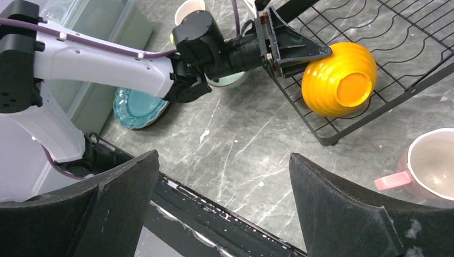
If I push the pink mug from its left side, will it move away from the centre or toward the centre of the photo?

away from the centre

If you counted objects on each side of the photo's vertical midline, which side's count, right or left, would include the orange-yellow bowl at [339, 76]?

right

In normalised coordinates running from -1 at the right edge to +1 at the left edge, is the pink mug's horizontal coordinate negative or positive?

negative

